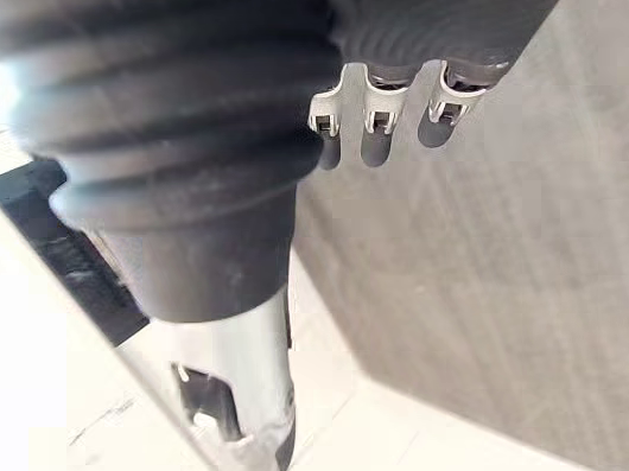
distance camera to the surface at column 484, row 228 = 79.9 cm
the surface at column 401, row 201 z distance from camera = 88.6 cm
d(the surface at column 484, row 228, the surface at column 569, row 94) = 30.4 cm
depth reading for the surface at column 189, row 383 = 6.6 cm
